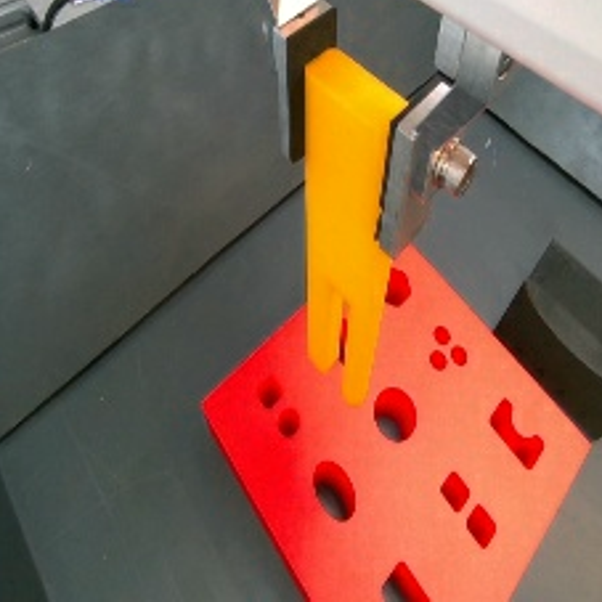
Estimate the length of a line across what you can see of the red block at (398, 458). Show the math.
Physical span ≈ 22.6 cm
Edges: (287, 558), (510, 358)
Span in the image = sqrt((510 - 287)^2 + (558 - 358)^2) = 300 px
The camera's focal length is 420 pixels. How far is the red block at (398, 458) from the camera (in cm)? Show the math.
Depth = focal length * physical span / span in the image = 420 * 22.6 / 300 = 31.6 cm
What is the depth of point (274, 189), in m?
0.49
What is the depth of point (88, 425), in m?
0.37
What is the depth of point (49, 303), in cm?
36.4
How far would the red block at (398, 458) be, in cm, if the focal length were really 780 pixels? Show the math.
Depth = focal length * physical span / span in the image = 780 * 22.6 / 300 = 58.8 cm
